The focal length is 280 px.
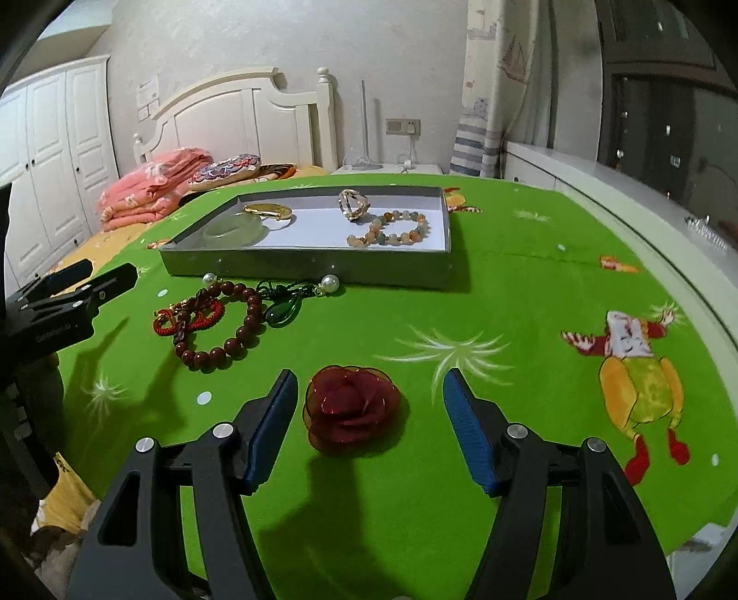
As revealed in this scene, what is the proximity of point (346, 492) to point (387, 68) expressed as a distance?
1542 mm

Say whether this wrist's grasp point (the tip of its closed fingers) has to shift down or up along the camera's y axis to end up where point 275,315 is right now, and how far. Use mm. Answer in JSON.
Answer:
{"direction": "up", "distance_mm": 29}

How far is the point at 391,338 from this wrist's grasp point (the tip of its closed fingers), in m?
0.050

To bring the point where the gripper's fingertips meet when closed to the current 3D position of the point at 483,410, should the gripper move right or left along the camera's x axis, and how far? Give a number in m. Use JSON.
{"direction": "right", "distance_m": 0.036}

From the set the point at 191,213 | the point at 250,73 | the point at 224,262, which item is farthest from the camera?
the point at 250,73

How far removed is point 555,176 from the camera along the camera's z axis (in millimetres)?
478

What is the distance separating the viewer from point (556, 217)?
0.333 metres

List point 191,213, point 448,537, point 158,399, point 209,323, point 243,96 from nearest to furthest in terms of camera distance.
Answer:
1. point 448,537
2. point 158,399
3. point 209,323
4. point 191,213
5. point 243,96

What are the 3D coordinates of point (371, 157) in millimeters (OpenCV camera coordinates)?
(5, -769, 1342)

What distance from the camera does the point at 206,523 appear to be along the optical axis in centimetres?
4.0

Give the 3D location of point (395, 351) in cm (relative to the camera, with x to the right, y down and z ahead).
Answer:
(1.4, 2.7, 16.6)

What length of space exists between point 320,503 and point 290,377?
0.190ft

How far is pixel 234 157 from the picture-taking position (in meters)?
1.147

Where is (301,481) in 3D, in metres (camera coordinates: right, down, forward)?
(-0.031, 0.079, 0.108)

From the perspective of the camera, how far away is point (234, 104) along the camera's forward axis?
1160 mm

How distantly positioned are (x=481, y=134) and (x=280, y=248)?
1042 mm

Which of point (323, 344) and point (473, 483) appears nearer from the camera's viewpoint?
point (473, 483)

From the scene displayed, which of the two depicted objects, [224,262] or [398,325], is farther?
[224,262]

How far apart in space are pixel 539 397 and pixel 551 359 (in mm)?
32

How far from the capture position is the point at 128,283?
14.6 centimetres

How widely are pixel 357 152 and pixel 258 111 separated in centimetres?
61.2

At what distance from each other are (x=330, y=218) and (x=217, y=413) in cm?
25.5

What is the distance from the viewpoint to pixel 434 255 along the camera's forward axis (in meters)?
0.190

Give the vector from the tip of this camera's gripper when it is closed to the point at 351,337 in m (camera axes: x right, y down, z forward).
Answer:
(-0.013, -0.016, 0.048)

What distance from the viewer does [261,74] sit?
3.430 feet

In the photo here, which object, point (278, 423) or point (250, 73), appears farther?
point (250, 73)

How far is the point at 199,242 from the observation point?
0.976ft
